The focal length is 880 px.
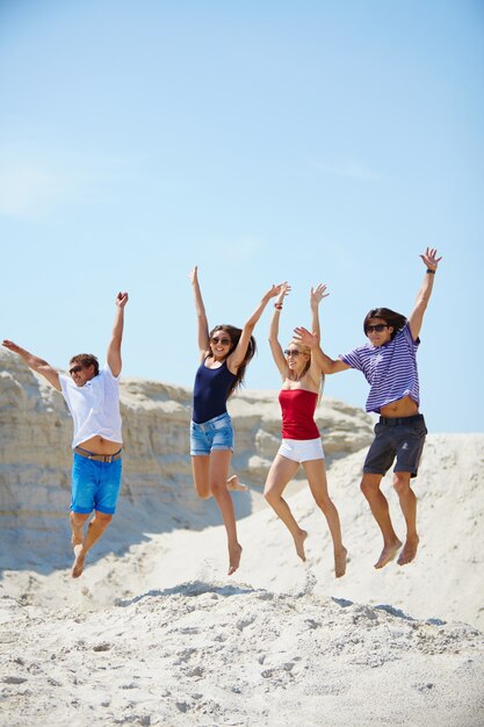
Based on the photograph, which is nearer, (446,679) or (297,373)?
(446,679)

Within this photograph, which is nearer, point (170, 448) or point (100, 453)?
point (100, 453)

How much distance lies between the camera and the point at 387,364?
23.9 ft

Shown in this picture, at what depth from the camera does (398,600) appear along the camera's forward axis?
1069cm

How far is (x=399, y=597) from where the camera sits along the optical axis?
35.3ft

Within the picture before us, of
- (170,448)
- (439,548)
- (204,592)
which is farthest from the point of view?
(170,448)

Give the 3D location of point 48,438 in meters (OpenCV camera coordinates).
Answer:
(-3.07, 1.19, 13.99)

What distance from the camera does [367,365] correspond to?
742 cm

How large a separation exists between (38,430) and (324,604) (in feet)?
25.7

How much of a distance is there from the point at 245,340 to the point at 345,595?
474 centimetres

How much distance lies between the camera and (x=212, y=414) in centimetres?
766

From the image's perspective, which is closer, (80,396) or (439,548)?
(80,396)

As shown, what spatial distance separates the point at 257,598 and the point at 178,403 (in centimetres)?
1096

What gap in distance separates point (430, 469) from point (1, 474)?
6.29 m

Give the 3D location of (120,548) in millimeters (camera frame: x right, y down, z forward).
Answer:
(-1889, 2869, 13688)

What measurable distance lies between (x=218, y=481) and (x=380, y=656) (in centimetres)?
226

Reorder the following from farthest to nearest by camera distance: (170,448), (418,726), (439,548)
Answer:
(170,448) → (439,548) → (418,726)

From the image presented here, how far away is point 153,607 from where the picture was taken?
6980 mm

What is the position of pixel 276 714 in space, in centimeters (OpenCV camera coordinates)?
(21, 207, 521)

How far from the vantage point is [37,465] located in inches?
540

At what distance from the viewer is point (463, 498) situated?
12.0 metres

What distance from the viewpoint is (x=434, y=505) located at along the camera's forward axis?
12141mm

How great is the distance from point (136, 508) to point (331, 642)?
31.6 ft
